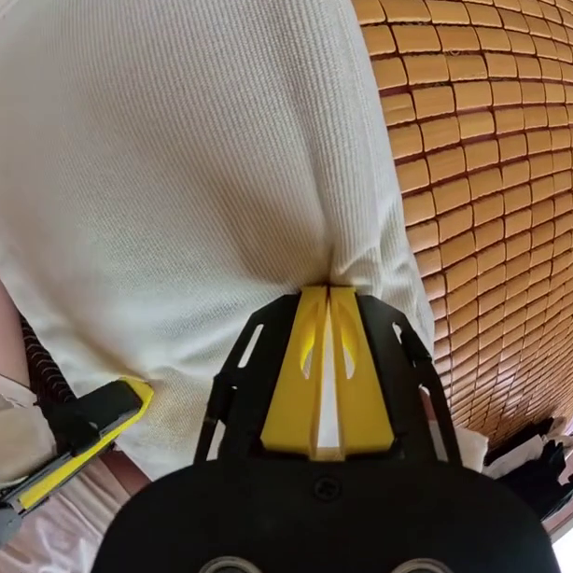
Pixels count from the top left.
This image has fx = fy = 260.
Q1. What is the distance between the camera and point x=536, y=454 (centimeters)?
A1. 30.5 cm

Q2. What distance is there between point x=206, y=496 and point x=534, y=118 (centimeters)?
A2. 32.1 cm

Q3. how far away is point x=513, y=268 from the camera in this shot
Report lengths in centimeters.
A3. 19.8 cm

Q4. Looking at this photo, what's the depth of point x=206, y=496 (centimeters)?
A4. 4.5 cm

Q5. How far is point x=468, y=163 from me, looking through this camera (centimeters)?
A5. 15.6 cm

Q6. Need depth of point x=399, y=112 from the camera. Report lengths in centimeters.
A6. 13.6 cm

